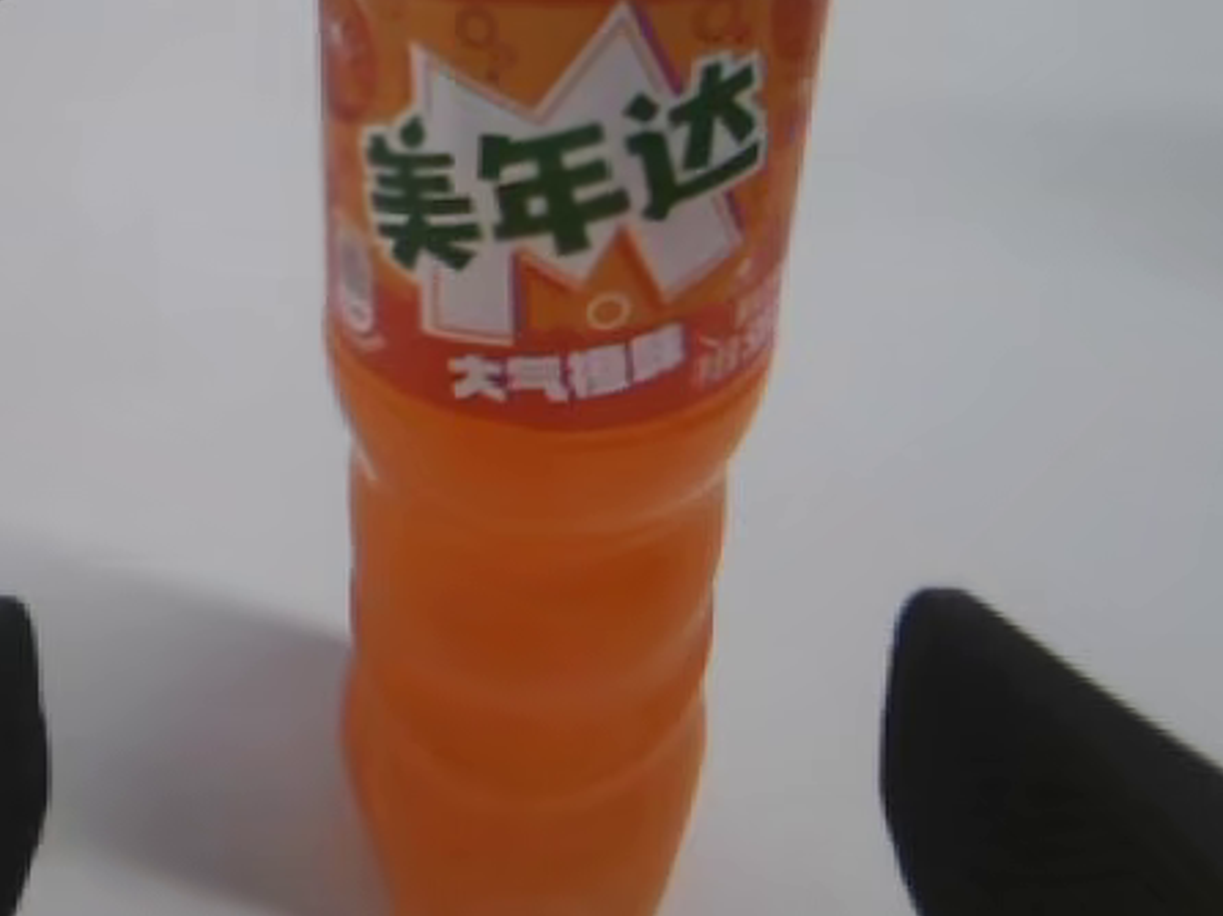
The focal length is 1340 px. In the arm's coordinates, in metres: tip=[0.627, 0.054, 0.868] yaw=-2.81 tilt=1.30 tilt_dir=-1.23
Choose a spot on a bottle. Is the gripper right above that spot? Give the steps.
Bottle: pixel (558, 508)
Spot straight below the gripper: below the image
Gap right in the image: about 0.013 m
Gap up in the image: about 0.040 m
Image right, in the arm's axes = (cos(yaw), sin(yaw)) = (cos(-2.81), sin(-2.81)) = (-0.946, -0.326)
Image up, in the arm's axes = (-sin(yaw), cos(yaw)) = (0.326, -0.946)
Move = gap right * image right + gap up * image up = 0.013 * (-0.946, -0.326) + 0.040 * (0.326, -0.946) = (0.001, -0.042) m
New position = tip + move = (0.627, 0.054) + (0.001, -0.042) = (0.628, 0.012) m
Distance to move = sqrt(0.001^2 + (-0.042)^2) = 0.042 m
Lined up (within 0.02 m)? 0.042 >= 0.02, so no
